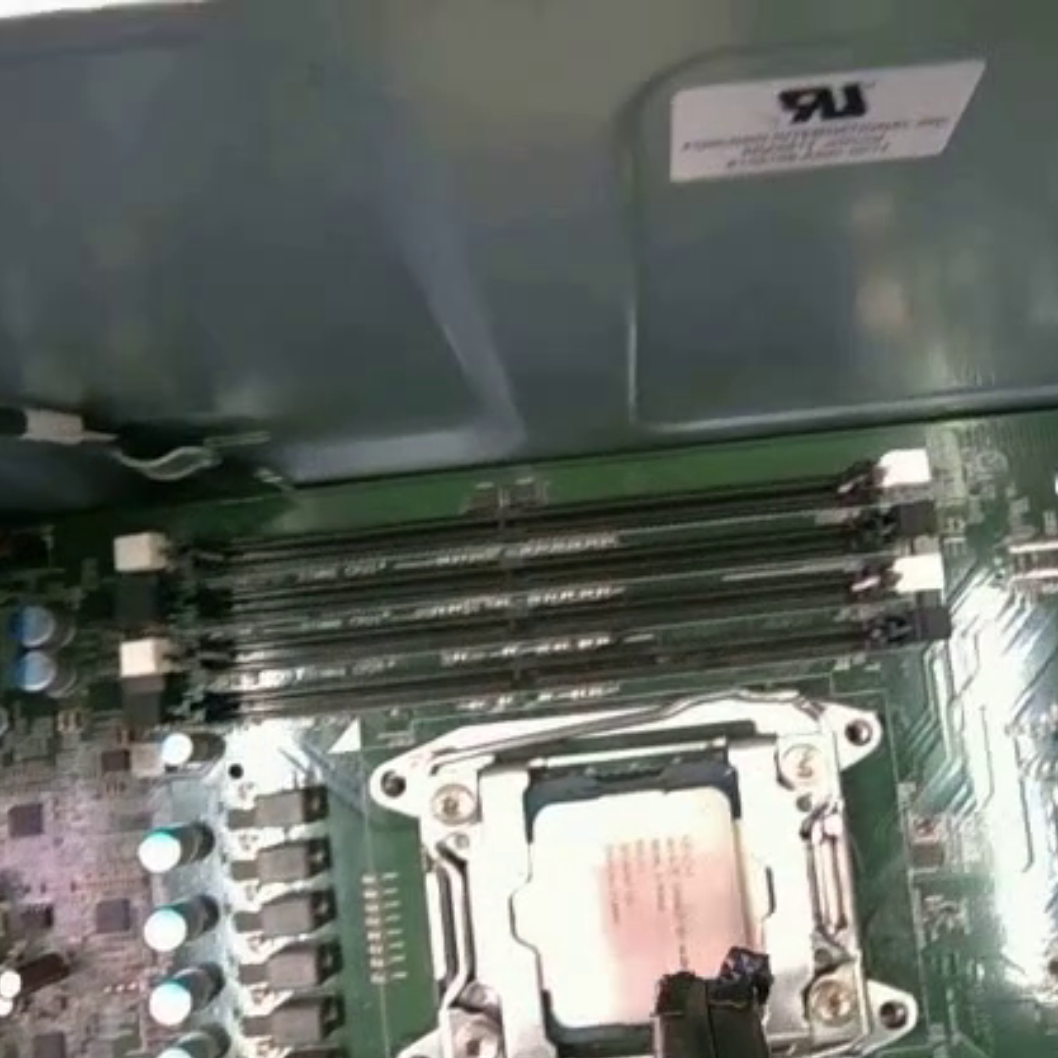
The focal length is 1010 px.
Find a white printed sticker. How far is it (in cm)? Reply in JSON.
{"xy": [742, 128], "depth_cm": 10.3}
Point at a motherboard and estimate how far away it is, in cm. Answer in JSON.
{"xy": [275, 818], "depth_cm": 19.8}
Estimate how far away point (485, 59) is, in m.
0.09
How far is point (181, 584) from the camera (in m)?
0.20
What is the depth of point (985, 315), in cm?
16.3
